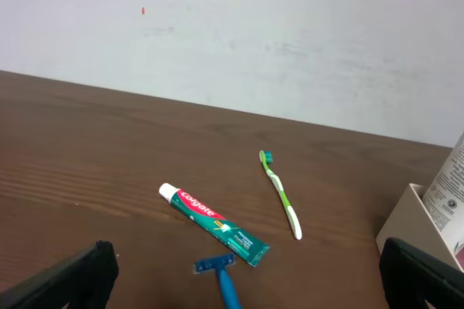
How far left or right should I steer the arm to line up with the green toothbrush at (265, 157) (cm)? Right 3.8 centimeters.
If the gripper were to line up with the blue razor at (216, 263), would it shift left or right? Left.
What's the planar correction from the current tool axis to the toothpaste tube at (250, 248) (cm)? Right 0.9 centimeters / down 14.4 centimeters.
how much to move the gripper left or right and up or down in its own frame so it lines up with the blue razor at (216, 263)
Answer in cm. Left 2.6 centimeters / down 14.9 centimeters.
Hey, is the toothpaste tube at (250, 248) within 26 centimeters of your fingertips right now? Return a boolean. True
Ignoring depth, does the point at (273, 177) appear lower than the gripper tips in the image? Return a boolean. False.
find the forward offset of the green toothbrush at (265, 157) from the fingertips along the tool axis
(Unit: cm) 33.3 centimeters.
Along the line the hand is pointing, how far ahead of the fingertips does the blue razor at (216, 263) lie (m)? 0.134 meters.
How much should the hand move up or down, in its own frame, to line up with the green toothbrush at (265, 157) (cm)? Down 13.0 centimeters.
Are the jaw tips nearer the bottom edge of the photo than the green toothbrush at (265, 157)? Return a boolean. True.
